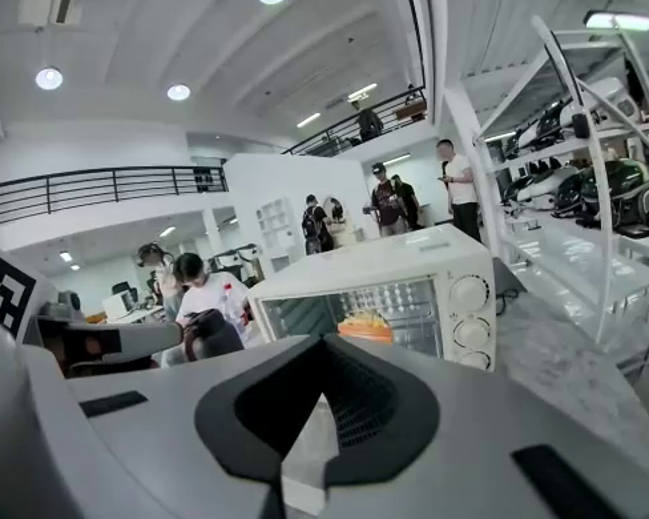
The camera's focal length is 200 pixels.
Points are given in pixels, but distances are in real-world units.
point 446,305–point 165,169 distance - 575 cm
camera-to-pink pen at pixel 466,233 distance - No pink pen in view
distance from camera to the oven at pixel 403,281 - 27 cm
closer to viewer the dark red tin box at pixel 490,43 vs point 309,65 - Dark red tin box not found
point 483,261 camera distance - 22 cm
